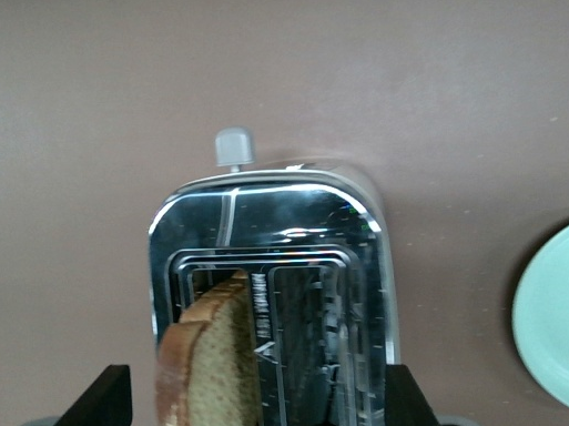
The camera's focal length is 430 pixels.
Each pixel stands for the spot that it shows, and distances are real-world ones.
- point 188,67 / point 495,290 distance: 37.4 cm.
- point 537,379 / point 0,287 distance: 59.4 cm.
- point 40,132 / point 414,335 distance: 45.9 cm.
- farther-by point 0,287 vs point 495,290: 11.1 cm.
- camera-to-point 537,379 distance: 39.0 cm.
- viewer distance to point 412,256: 41.9 cm.
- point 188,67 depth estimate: 43.5 cm.
